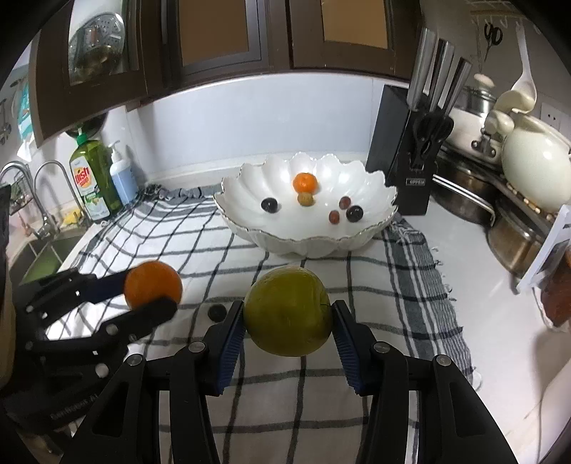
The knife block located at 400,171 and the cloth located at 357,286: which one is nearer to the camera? cloth
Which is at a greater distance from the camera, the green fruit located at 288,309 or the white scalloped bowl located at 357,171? white scalloped bowl
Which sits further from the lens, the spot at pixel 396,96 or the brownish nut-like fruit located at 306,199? brownish nut-like fruit located at 306,199
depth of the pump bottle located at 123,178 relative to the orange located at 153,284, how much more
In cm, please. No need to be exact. 29
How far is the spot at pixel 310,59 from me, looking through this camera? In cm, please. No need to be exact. 38
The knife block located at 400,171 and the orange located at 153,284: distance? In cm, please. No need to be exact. 37
